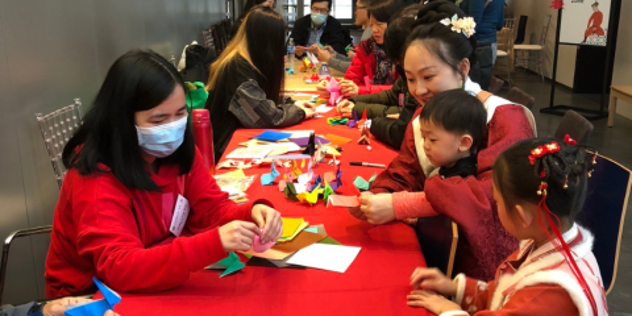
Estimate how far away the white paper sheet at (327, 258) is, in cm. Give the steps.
Edge pixels: (285, 262), (360, 248)
Actual size: about 21.5 cm
Size in pixels = sqrt((360 - 285)^2 + (262 - 248)^2) = 76 px
Focal length: about 550 px
Distance = focal length * actual size / size in pixels = 550 * 21.5 / 76 = 155.6 cm
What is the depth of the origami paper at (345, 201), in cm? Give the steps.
Edge pixels: (327, 200), (360, 202)
Actual size: about 10.7 cm
Size in pixels = sqrt((360 - 327)^2 + (202 - 200)^2) = 33 px
Distance = focal length * actual size / size in pixels = 550 * 10.7 / 33 = 178.3 cm
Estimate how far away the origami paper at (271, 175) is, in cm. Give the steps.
Edge pixels: (275, 165), (261, 184)
Actual size: about 9.5 cm
Size in pixels = sqrt((275 - 261)^2 + (184 - 165)^2) = 24 px
Distance = focal length * actual size / size in pixels = 550 * 9.5 / 24 = 217.7 cm
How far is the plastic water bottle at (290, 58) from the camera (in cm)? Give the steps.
Edge pixels: (290, 37), (290, 74)
Actual size: about 41.8 cm
Size in pixels = 74 - 37 = 37 px
Distance = focal length * actual size / size in pixels = 550 * 41.8 / 37 = 621.4 cm
